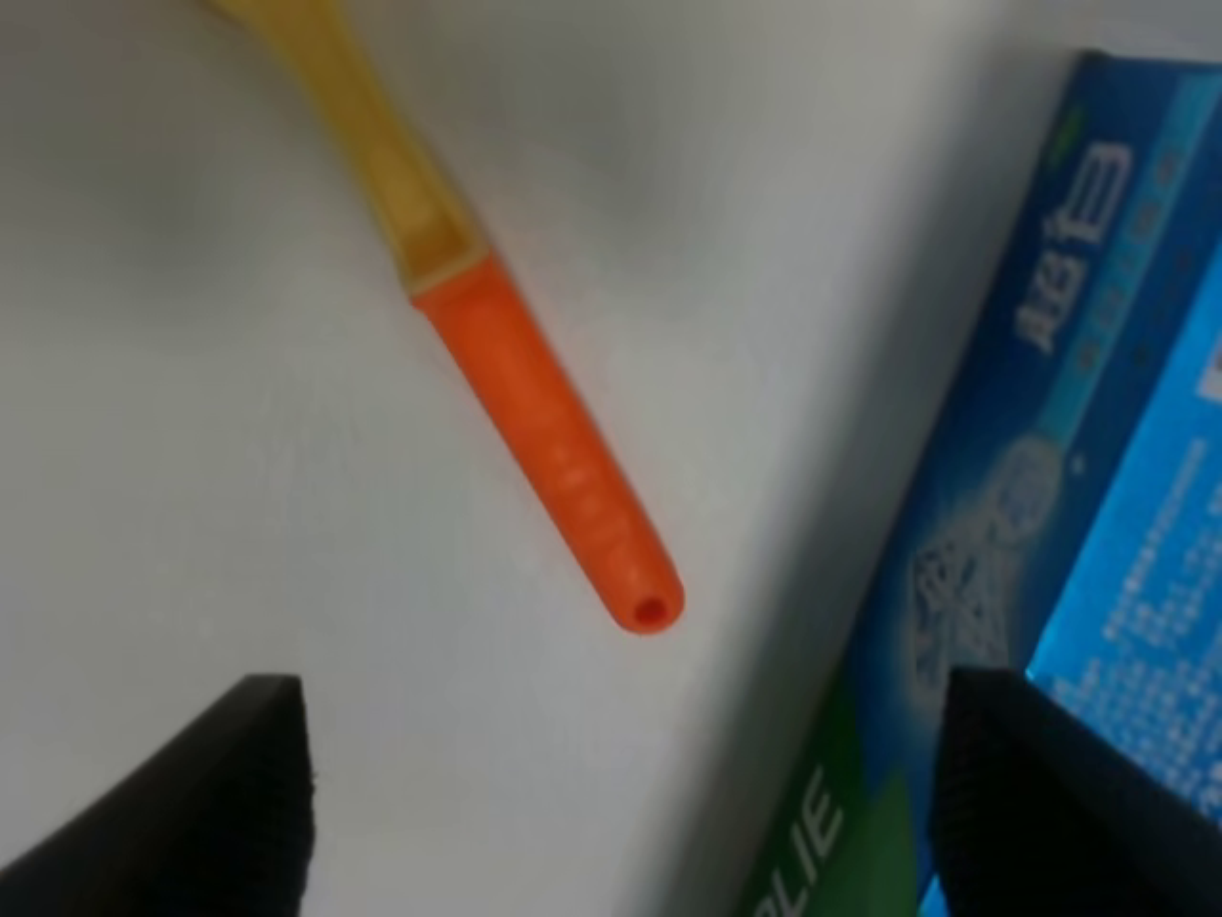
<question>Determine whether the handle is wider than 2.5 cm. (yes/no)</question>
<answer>No</answer>
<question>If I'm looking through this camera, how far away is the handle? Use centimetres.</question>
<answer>19.3</answer>
